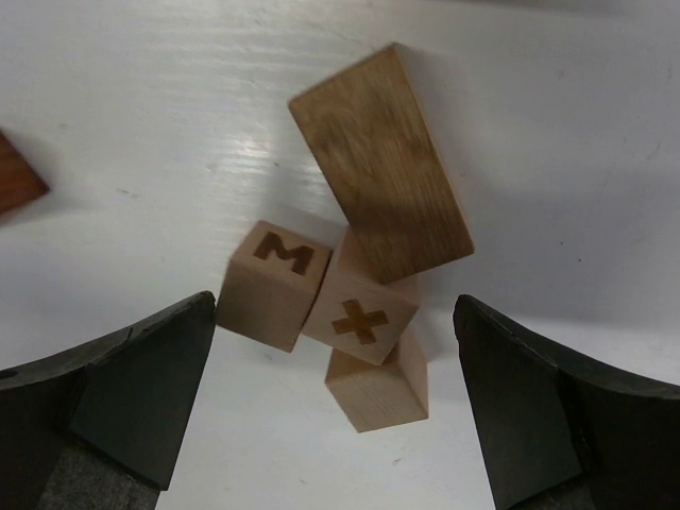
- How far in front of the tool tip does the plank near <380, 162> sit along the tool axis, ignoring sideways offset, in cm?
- 0.7 centimeters
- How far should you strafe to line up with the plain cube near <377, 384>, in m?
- 0.016 meters to the right
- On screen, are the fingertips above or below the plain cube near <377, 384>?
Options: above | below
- above
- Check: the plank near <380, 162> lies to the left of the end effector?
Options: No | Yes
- No
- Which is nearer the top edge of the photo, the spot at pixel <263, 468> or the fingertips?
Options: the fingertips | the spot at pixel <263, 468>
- the fingertips
